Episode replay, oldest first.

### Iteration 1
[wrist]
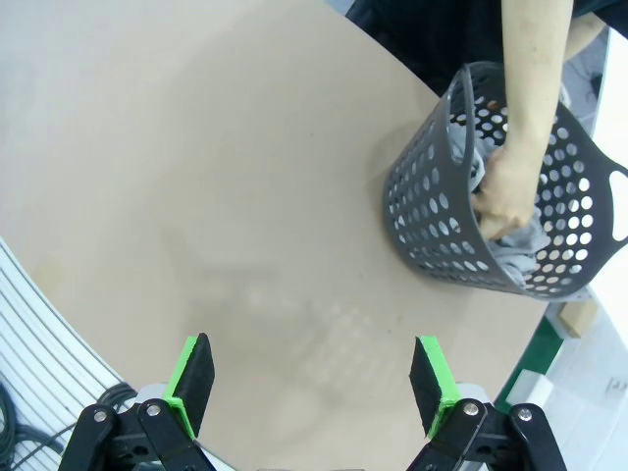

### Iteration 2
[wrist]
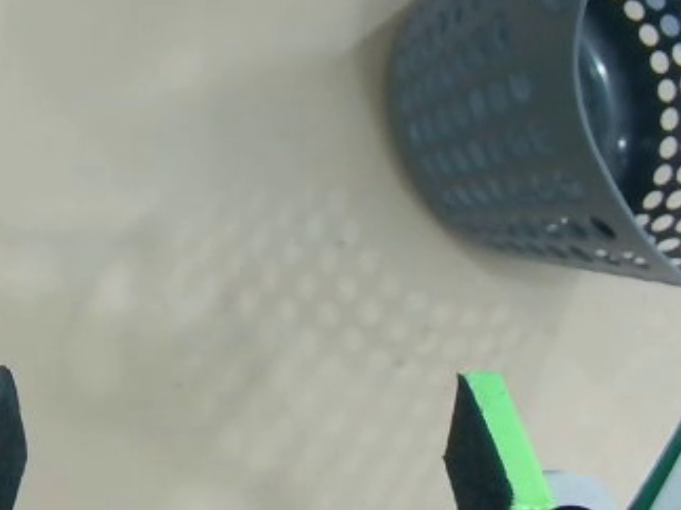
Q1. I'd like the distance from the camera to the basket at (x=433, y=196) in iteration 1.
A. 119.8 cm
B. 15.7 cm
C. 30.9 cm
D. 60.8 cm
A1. C

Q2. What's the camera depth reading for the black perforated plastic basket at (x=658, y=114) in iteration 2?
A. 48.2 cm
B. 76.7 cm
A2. A

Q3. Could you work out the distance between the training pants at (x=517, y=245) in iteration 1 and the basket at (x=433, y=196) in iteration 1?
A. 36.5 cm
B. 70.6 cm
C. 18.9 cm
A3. C

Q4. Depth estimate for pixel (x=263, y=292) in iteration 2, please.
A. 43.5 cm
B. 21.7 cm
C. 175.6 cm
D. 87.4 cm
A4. A

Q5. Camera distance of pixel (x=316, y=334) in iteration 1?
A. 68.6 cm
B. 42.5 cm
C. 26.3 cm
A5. B

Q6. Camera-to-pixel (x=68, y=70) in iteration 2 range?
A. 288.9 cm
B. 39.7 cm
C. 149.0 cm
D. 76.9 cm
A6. B

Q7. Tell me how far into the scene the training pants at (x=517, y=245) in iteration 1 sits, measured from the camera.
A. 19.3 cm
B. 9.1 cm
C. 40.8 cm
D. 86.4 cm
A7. C

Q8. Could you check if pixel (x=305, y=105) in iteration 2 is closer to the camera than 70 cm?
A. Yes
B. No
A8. A

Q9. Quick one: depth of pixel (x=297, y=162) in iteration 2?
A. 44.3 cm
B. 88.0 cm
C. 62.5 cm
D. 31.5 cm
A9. A

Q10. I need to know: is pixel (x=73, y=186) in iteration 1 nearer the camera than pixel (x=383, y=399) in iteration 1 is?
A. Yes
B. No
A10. A

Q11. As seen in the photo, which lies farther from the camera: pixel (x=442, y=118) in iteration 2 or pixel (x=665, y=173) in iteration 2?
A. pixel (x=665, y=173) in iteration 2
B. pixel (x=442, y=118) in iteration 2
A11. A

